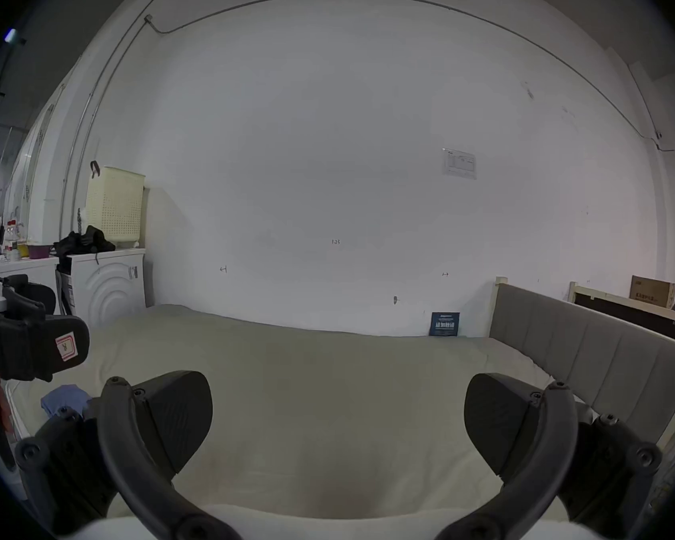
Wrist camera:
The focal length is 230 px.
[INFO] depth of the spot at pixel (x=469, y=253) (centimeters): 115.3
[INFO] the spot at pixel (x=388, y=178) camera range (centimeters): 113.0
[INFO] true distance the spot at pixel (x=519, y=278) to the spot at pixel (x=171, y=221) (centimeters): 229.2
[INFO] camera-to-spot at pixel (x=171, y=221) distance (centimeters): 122.0
